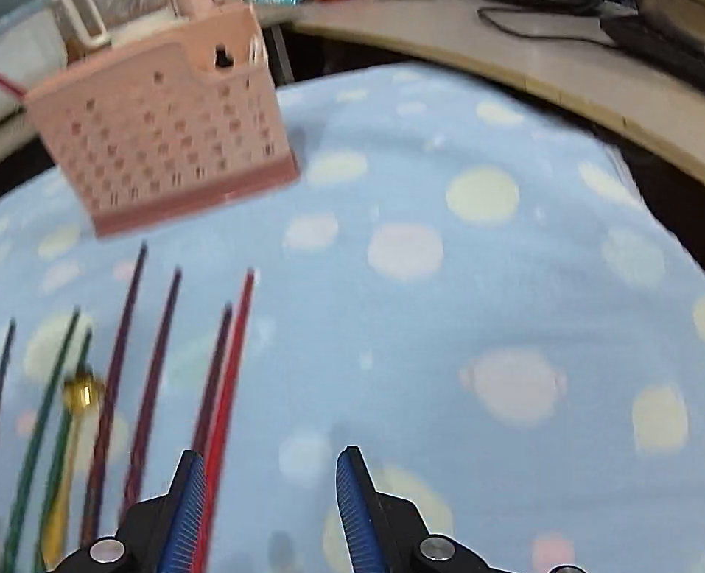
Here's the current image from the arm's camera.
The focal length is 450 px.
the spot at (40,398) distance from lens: 24cm
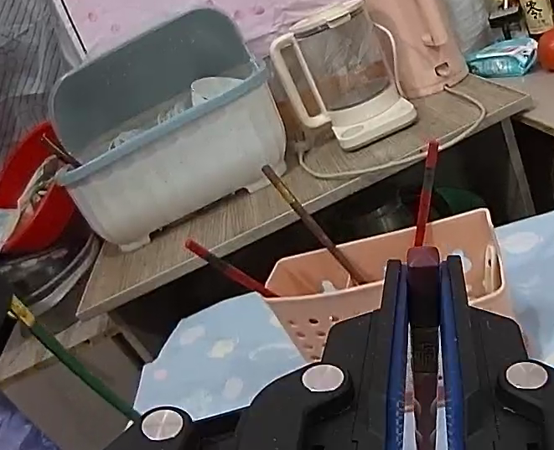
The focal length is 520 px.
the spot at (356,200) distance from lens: 93cm
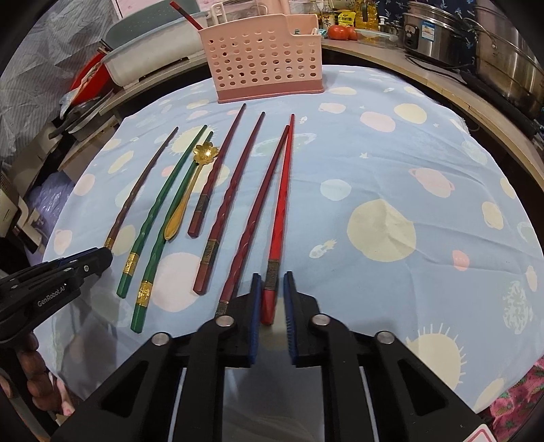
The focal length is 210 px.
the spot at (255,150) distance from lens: 21cm
